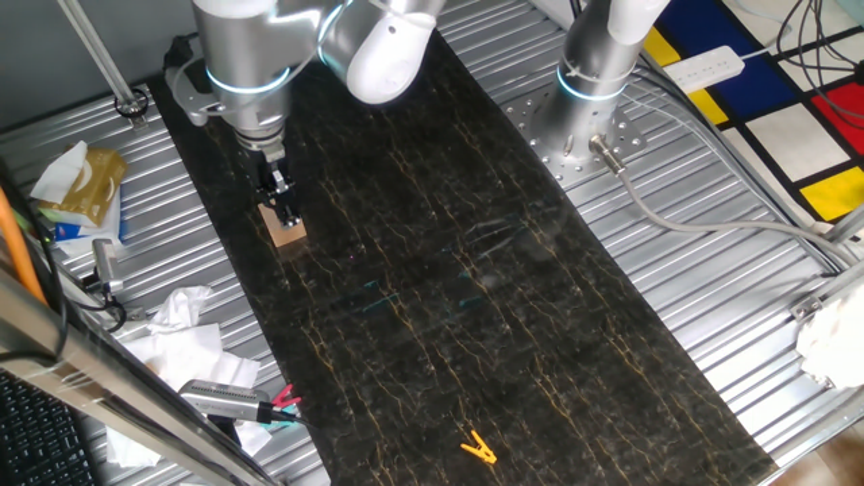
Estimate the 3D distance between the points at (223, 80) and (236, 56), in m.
0.050
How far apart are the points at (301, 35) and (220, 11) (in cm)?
9.4
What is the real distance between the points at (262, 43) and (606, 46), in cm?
54.4
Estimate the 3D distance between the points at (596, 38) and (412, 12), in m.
0.415
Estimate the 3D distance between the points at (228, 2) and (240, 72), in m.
0.096
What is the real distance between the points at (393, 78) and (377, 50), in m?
0.046
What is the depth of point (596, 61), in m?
1.005
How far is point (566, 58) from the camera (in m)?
1.055
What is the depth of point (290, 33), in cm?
70.7
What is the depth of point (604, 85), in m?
1.047
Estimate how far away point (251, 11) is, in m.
0.663
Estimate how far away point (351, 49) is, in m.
0.694
